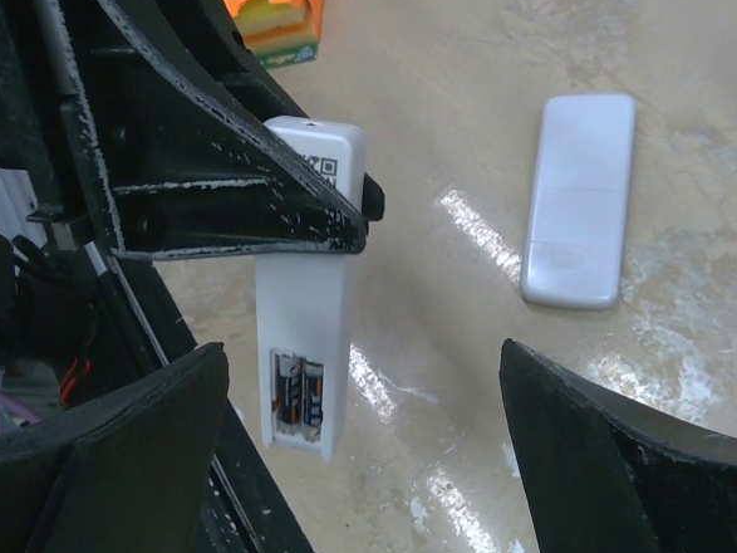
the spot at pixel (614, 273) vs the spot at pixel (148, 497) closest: the spot at pixel (148, 497)
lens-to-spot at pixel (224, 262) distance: 15 inches
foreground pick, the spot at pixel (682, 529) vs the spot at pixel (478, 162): the spot at pixel (682, 529)
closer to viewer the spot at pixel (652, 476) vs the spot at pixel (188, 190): the spot at pixel (652, 476)
